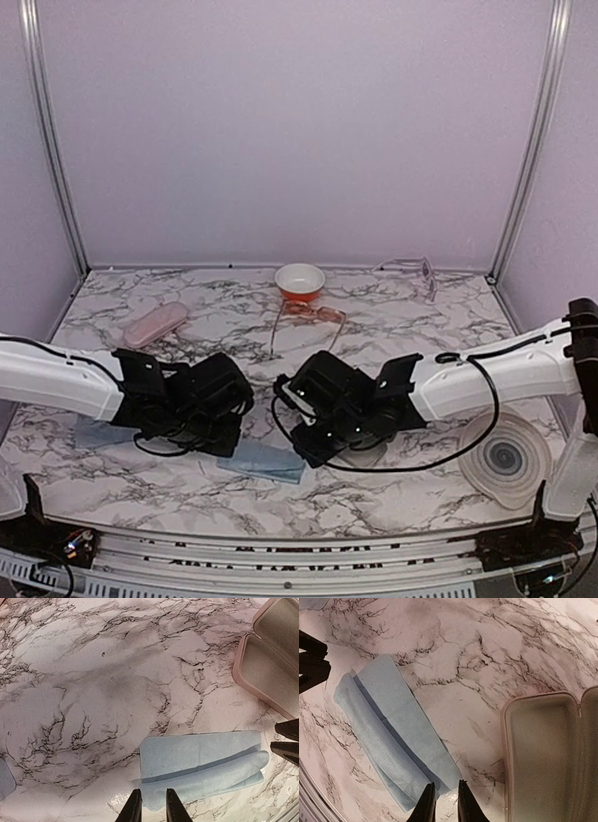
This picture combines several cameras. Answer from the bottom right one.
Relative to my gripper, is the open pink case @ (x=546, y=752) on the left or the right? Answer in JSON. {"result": "right"}
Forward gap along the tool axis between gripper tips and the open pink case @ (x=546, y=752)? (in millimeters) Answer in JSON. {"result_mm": 24}
